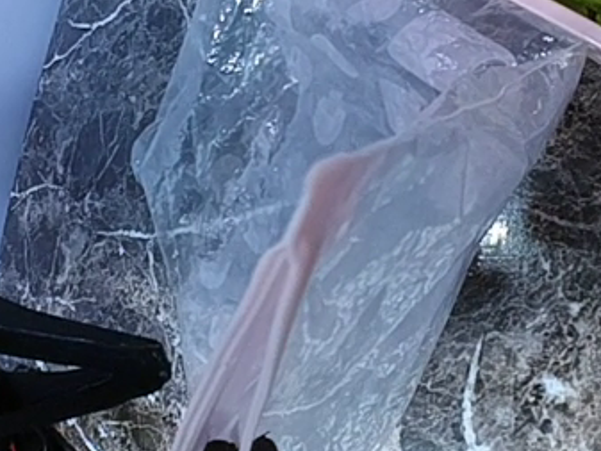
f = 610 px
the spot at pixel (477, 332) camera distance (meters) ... 0.24
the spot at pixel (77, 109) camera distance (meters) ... 0.57
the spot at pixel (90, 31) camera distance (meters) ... 0.59
